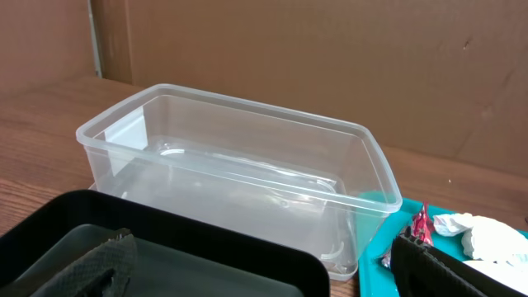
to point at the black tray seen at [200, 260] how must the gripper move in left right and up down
Jog 63 millimetres left and 145 millimetres down.
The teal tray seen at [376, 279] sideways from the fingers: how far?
From here, 120 millimetres right.
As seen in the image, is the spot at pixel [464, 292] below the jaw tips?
Yes.
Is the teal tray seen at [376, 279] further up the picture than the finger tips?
No.
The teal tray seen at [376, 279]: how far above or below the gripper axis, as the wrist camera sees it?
A correction of 178 millimetres down.
